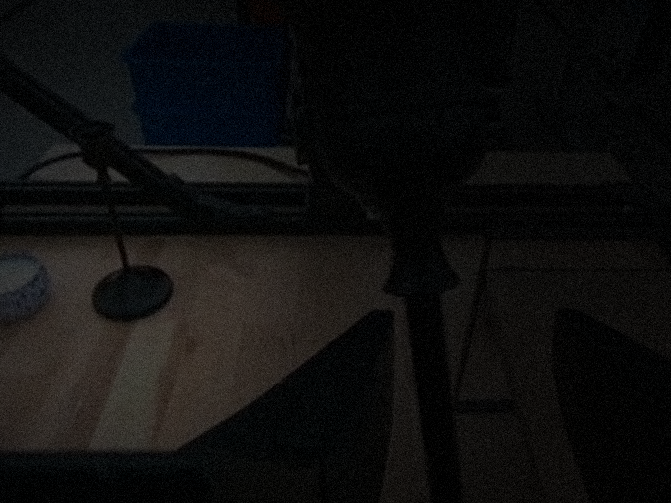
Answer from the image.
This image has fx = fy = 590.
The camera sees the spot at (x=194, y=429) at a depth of forty-six centimetres.
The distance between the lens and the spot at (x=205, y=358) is fifty-two centimetres.
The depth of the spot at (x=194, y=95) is two hundred twenty-nine centimetres.
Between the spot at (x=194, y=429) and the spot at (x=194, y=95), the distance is two hundred one centimetres.
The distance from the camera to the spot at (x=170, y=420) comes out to forty-seven centimetres.
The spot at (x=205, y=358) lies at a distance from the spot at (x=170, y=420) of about six centimetres.
